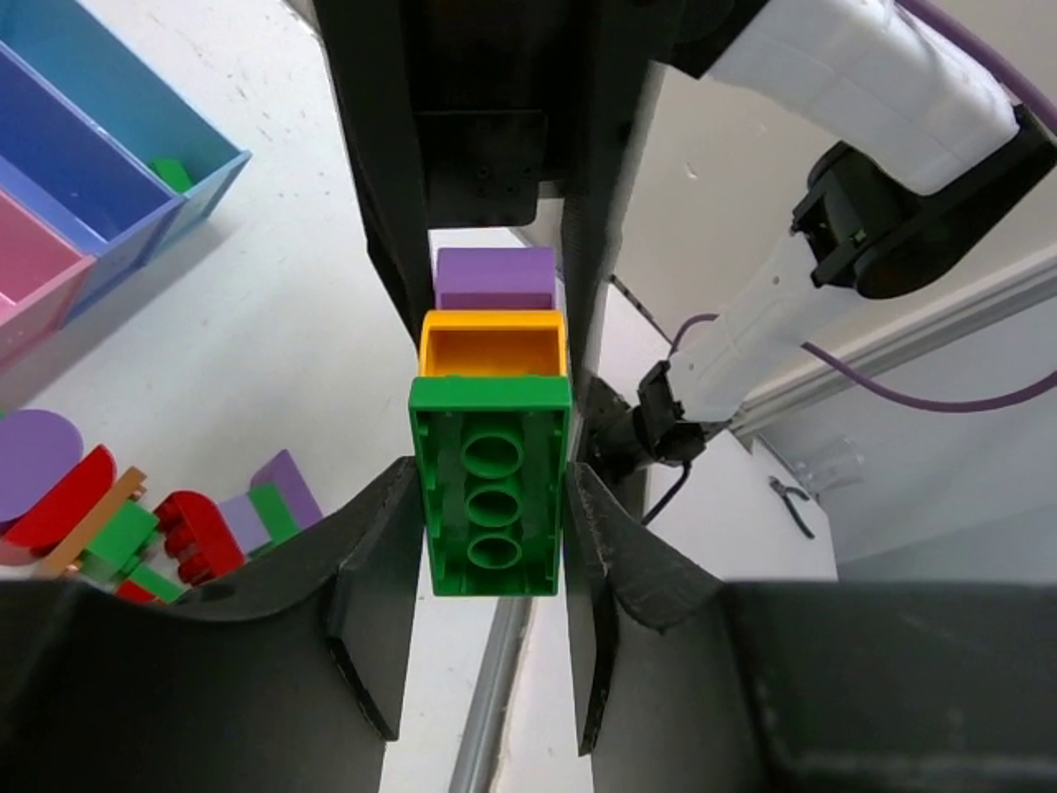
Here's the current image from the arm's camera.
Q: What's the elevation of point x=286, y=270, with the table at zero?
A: 0.000 m
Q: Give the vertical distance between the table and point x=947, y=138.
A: 0.400 m
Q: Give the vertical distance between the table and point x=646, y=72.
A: 0.348 m
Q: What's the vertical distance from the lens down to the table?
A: 0.386 m
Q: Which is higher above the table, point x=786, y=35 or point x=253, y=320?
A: point x=786, y=35
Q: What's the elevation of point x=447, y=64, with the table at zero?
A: 0.311 m
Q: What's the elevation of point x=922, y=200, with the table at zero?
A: 0.377 m
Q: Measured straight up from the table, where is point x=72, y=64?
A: 0.032 m
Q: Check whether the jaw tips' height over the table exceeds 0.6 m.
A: no
